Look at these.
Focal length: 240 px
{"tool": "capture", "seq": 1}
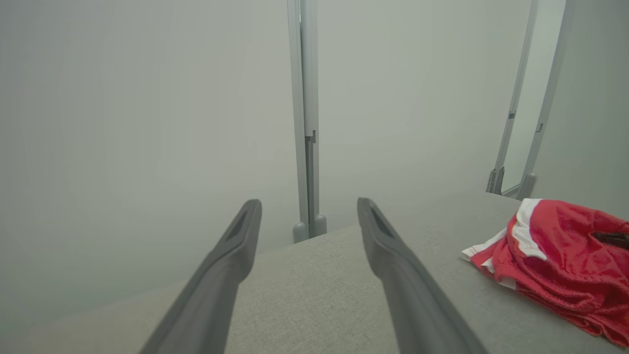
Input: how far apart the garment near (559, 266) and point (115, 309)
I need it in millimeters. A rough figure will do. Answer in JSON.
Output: {"answer_mm": 542}
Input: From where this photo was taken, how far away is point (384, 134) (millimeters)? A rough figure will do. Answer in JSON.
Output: {"answer_mm": 771}
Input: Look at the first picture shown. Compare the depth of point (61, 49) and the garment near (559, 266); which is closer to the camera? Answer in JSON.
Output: {"answer": "garment near (559, 266)"}
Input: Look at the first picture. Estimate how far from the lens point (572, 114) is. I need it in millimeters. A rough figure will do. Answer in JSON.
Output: {"answer_mm": 865}
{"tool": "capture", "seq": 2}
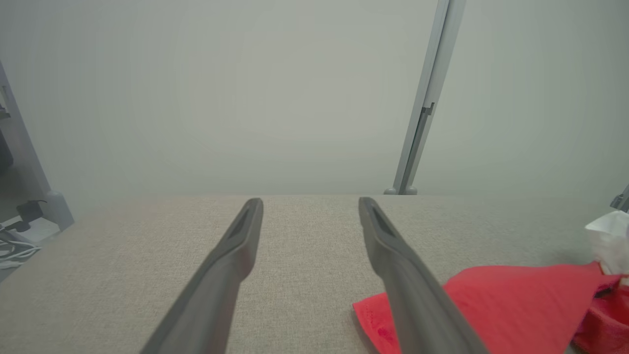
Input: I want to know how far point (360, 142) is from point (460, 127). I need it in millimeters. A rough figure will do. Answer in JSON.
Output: {"answer_mm": 308}
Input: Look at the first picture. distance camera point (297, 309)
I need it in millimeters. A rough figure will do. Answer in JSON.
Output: {"answer_mm": 272}
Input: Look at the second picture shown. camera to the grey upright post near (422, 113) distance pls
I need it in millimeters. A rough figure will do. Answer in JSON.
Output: {"answer_mm": 684}
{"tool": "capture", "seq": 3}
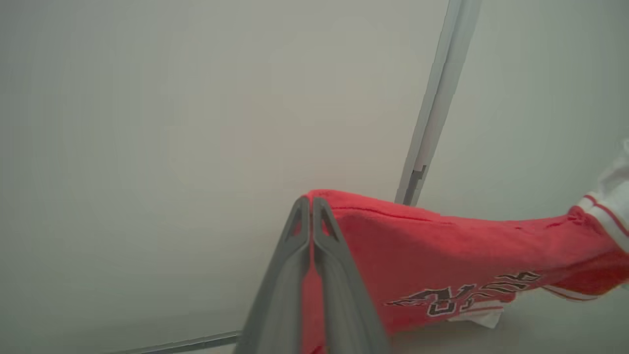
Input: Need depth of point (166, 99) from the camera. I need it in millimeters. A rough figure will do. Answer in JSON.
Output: {"answer_mm": 295}
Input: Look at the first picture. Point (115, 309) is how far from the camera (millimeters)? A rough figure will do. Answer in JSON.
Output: {"answer_mm": 305}
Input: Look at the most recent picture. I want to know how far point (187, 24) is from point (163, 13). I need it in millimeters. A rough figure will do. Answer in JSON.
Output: {"answer_mm": 26}
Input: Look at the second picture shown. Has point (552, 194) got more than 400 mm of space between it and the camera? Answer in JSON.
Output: {"answer": true}
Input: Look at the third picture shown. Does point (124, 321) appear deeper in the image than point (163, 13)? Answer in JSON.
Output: {"answer": true}
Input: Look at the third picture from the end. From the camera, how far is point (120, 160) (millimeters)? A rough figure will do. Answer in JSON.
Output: {"answer_mm": 459}
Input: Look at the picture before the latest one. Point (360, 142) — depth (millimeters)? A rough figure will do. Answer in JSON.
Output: {"answer_mm": 688}
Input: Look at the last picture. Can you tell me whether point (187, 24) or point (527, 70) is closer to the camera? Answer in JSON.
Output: {"answer": "point (187, 24)"}
